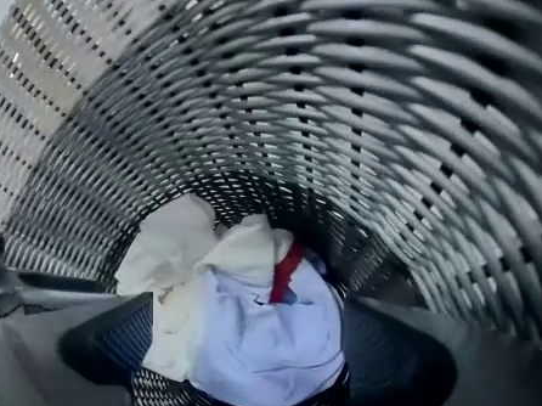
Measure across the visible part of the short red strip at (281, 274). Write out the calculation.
Real size ≈ 6.3 cm
Edge pixels: (270, 299), (298, 242)
Apparent size = sqrt((298 - 270)^2 + (299 - 242)^2) = 64 px
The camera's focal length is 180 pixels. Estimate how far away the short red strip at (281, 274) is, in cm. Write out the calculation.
Distance = focal length * real size / apparent size = 180 * 6.3 / 64 = 17.7 cm
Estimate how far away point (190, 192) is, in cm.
21.4
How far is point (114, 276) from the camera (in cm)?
22.0
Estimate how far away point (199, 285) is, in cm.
18.9
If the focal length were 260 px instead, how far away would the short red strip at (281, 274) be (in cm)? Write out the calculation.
Distance = focal length * real size / apparent size = 260 * 6.3 / 64 = 25.6 cm
